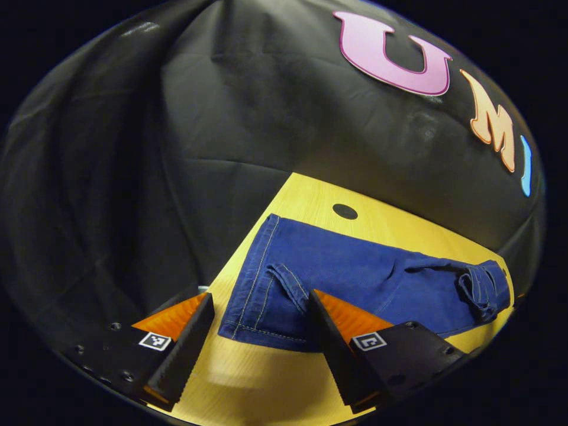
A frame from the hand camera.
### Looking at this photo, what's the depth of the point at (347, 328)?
8.6 cm

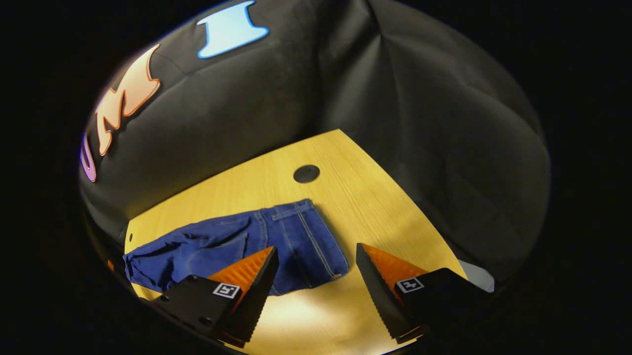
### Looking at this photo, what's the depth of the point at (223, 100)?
23.8 cm

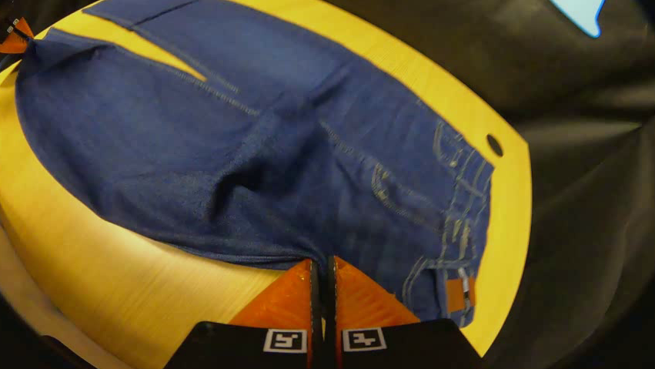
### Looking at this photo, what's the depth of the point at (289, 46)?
26.4 cm

